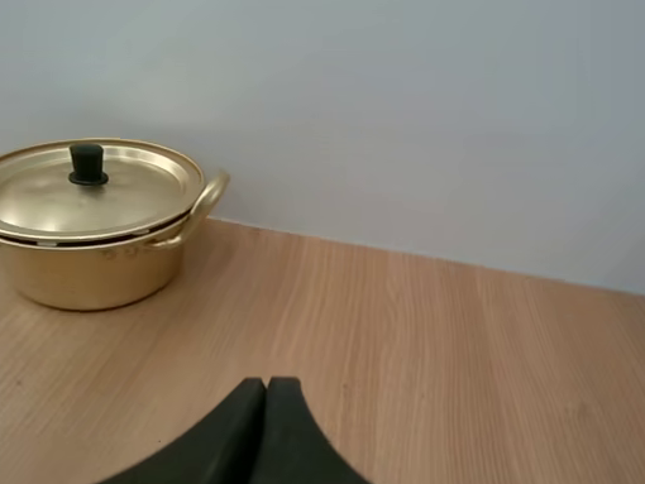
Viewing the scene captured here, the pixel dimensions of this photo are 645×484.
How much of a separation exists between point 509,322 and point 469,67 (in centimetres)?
20.9

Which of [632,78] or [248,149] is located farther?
[248,149]

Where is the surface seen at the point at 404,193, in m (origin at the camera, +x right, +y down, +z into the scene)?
(0.075, -0.044, 0.453)

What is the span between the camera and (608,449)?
0.997 feet

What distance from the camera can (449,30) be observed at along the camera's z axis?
0.379 metres

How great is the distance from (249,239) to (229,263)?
0.045m

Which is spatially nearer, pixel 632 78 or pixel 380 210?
pixel 632 78

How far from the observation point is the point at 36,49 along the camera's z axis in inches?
17.16

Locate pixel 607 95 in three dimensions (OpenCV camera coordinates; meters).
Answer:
(0.223, -0.115, 0.384)

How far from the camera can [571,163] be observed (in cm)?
41.6

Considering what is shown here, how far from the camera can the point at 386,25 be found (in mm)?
383

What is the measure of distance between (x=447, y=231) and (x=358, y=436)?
237 mm

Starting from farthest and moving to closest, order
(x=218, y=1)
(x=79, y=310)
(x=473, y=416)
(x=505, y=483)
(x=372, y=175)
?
1. (x=372, y=175)
2. (x=218, y=1)
3. (x=79, y=310)
4. (x=473, y=416)
5. (x=505, y=483)

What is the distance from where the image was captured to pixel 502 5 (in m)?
0.365

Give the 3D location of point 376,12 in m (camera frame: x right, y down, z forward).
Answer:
(0.041, -0.175, 0.380)

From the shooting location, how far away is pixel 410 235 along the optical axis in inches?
18.64

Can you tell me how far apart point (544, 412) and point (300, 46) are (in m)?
0.330

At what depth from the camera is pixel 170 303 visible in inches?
14.76

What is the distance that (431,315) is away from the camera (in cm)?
40.1

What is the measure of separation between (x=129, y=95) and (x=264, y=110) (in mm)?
125

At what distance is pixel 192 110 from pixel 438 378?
309mm

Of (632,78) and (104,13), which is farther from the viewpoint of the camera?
(104,13)

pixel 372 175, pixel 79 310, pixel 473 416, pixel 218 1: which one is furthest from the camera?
pixel 372 175
